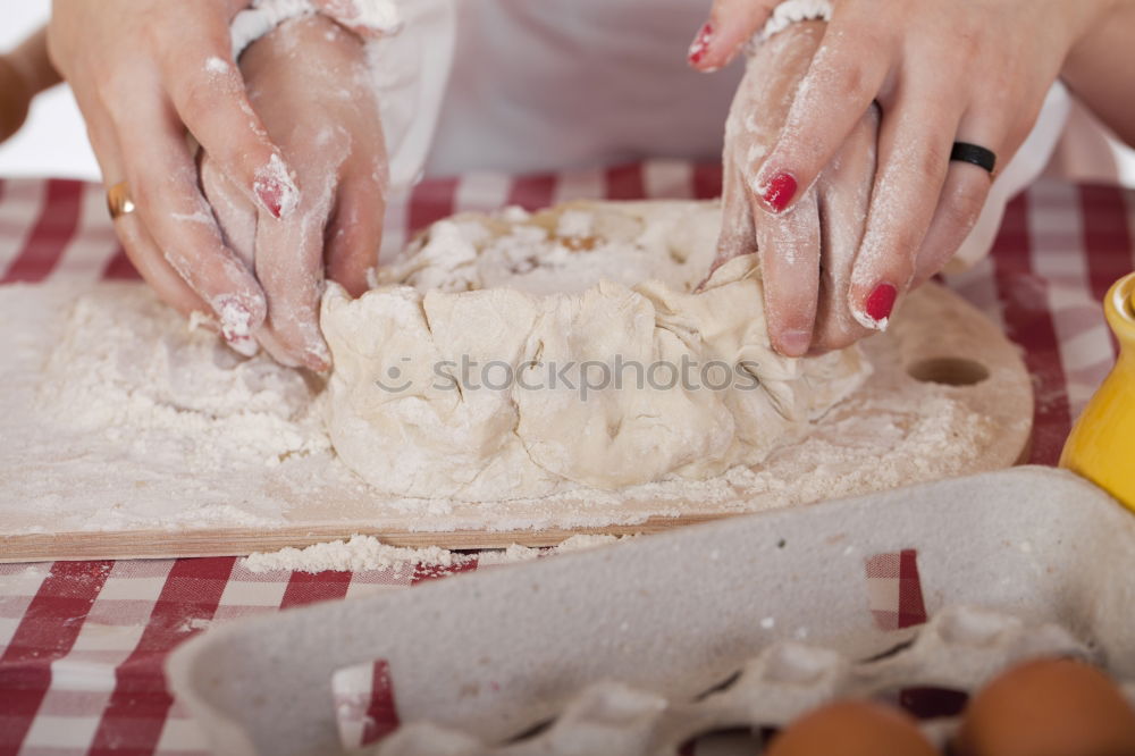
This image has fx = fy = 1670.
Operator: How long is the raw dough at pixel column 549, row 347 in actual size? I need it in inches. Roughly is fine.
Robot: 8 inches.
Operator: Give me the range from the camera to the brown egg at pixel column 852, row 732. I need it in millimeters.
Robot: 435 millimeters.
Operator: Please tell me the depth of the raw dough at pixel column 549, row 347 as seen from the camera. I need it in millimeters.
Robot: 600 millimeters.
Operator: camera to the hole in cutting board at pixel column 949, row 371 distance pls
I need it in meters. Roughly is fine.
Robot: 0.71 meters.
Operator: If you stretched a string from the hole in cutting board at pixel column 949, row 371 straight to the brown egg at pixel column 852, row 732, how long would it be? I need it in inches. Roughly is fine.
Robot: 12 inches.
